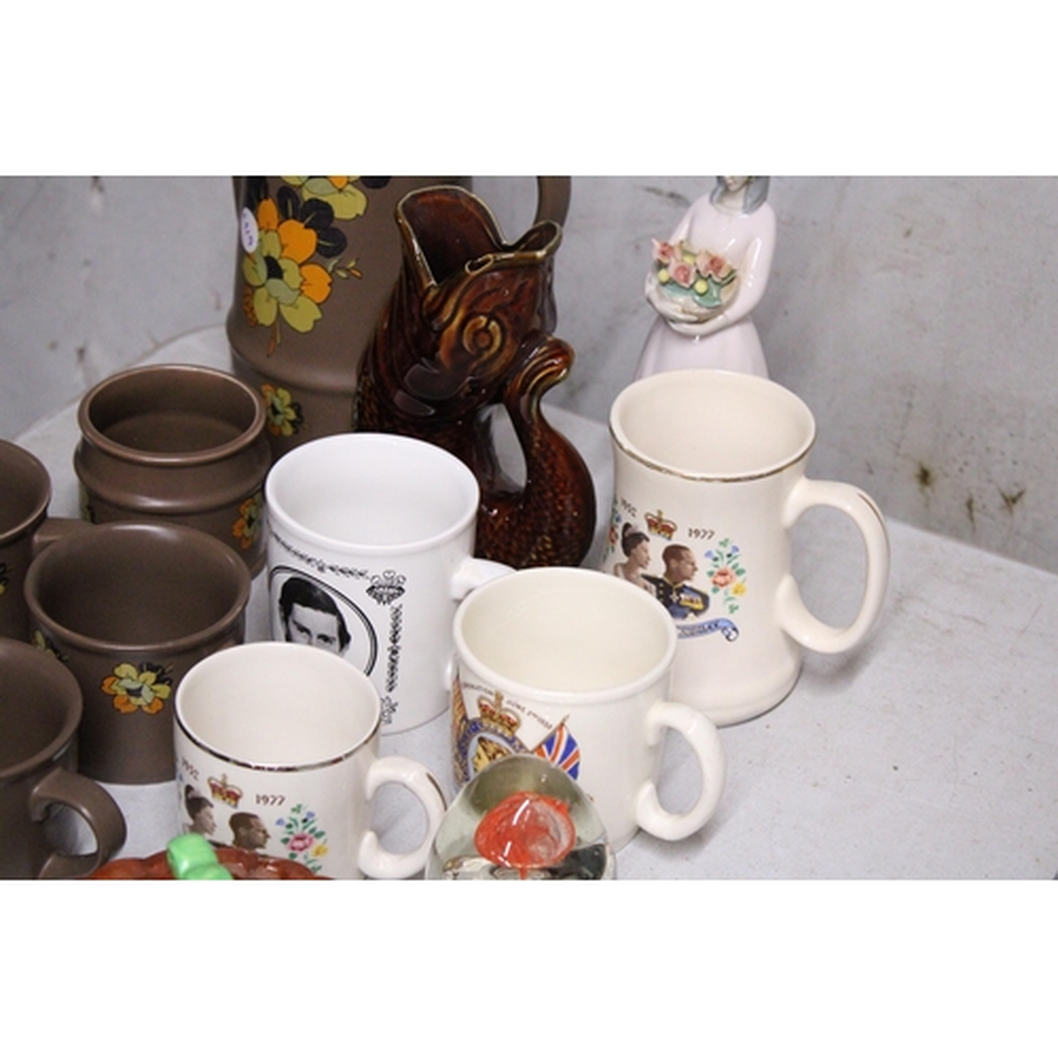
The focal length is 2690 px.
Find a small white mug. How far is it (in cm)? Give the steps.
Location: (728, 534)
Endpoints: (686, 373), (775, 703)
Size in pixels = √((775 − 686)² + (703 − 373)²) = 342 px
Physical size ≈ 14.0 cm
Depth = focal length × physical size ÷ size in pixels = 2690 × 14.0 ÷ 342 = 110.1 cm
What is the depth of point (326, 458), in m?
1.12
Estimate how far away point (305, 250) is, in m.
1.16
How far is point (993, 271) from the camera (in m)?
1.22
